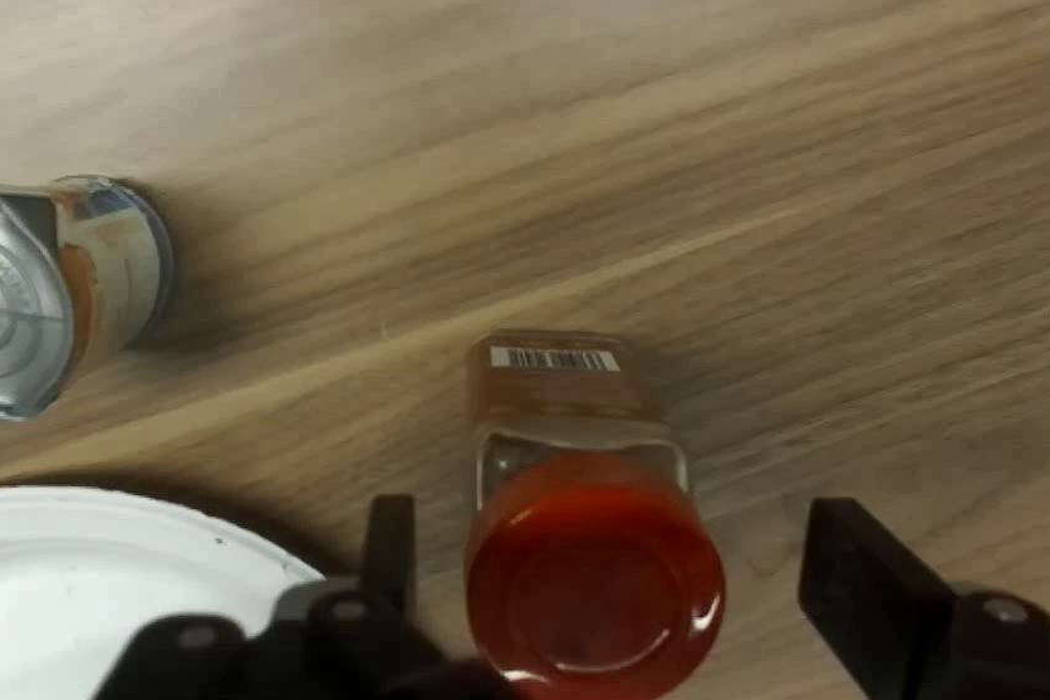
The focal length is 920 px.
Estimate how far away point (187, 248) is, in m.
0.24
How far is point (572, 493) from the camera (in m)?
0.15
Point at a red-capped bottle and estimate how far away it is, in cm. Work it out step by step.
Pixel: (593, 558)
Opposite edges: (475, 521), (698, 521)
Size in the image = 698 − 475 = 223 px
Physical size ≈ 3.7 cm
Distance from the camera = focal length × physical size / size in the image = 920 × 3.7 / 223 = 15.3 cm
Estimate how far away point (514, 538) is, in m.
0.15
